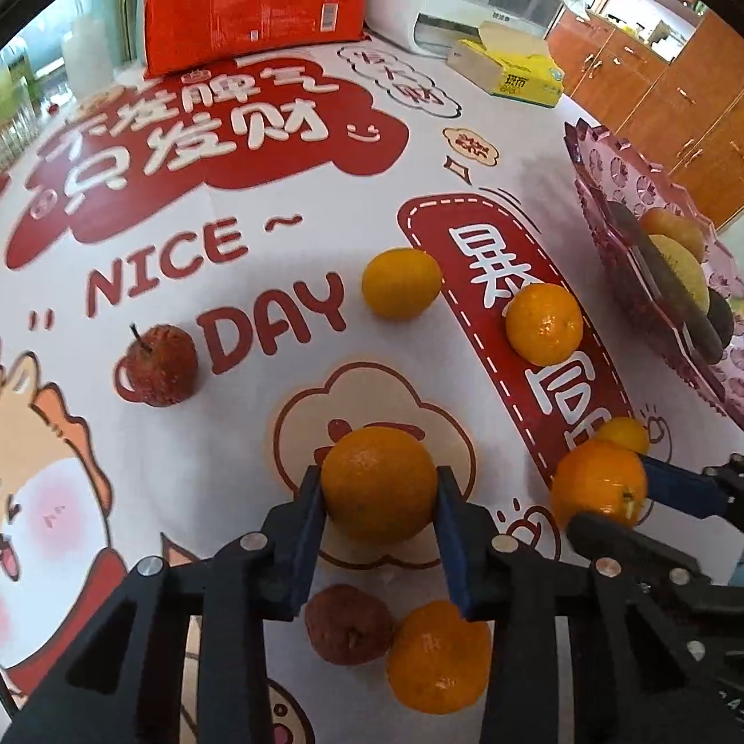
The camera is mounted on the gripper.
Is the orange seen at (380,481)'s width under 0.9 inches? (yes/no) No.
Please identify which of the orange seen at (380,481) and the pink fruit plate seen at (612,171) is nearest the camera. orange
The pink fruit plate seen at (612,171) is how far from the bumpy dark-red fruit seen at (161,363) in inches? 13.9
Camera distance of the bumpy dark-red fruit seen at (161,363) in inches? 4.3
